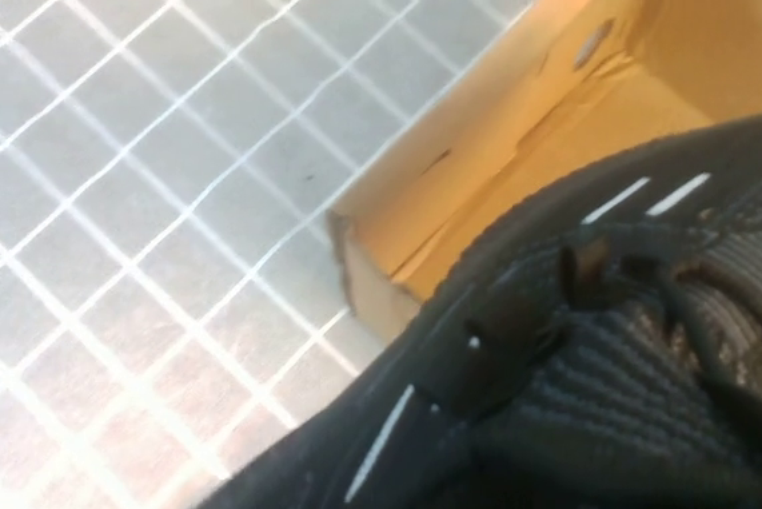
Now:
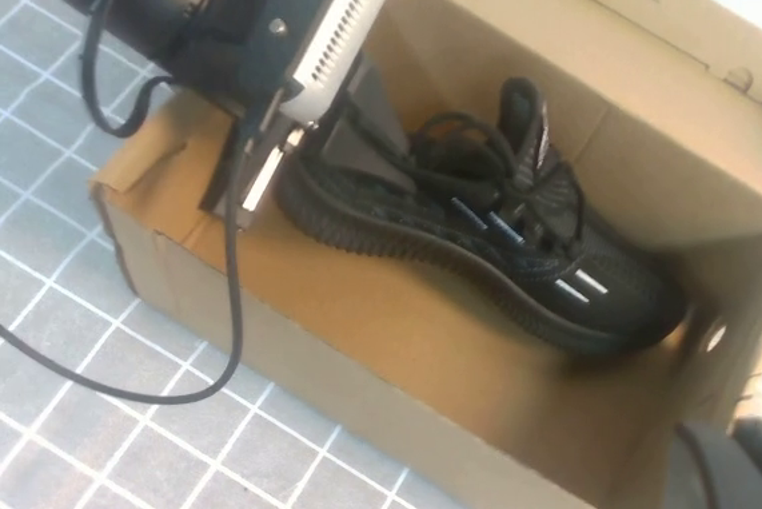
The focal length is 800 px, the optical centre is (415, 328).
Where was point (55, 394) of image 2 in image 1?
[238, 411]
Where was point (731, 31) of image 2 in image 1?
out of view
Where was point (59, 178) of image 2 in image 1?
[276, 145]
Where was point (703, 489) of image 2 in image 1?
on the gripper
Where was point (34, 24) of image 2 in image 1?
out of view
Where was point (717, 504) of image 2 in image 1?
on the gripper
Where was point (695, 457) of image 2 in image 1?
on the gripper
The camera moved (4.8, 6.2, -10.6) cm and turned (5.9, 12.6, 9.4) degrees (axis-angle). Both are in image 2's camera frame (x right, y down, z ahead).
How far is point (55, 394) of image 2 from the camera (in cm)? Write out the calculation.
Same point in image 1: (238, 411)
Lens distortion: small
Without the rotation = (238, 411) rotated by (-5.9, -12.6, -9.4) degrees = (61, 551)
Disparity in y = 551 - 394 = 157 px
Pixels from centre = 551 - 328 = 223 px
Depth = (focal length * move down - pixels from centre * move ahead) / disparity = (800 * 6.2 - 223 * (-10.6)) / 157 = (4960 - (-2363.8)) / 157 = 7323.8 / 157 = 46.6 cm
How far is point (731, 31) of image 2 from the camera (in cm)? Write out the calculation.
Same point in image 1: out of view, so can't triangulate
Depth: about 57.7 cm
